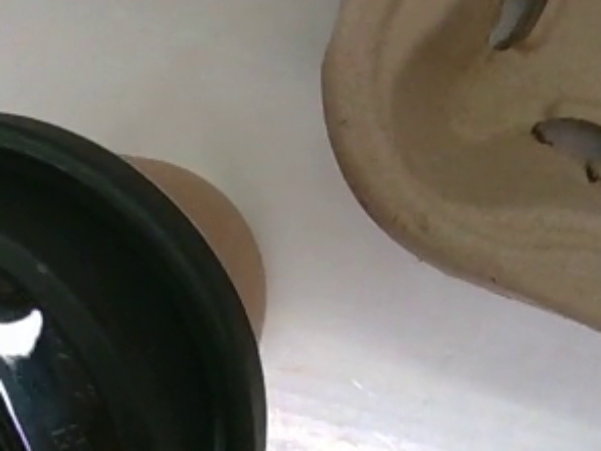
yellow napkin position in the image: No yellow napkin in view.
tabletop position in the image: [139, 7]
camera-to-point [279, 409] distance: 20.8 cm.
